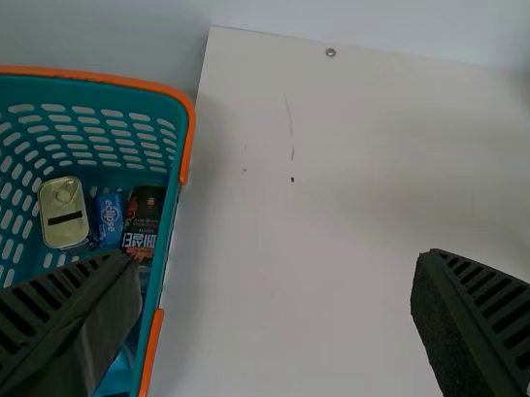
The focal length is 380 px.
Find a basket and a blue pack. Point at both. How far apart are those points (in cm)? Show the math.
Basket: at (117, 133), depth ~ 48.9 cm
Blue pack: at (109, 204), depth ~ 53.1 cm
Gap across the image ~ 9.5 cm
Depth gap = 53.1 - 48.9 = 4.2 cm
Distance = sqrt(gap across the image**2 + depth gap**2) = sqrt(9.5**2 + 4.2**2) = 10.4 cm
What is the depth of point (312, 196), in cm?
45.3
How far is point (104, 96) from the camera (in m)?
0.433
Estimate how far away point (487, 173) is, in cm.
49.8
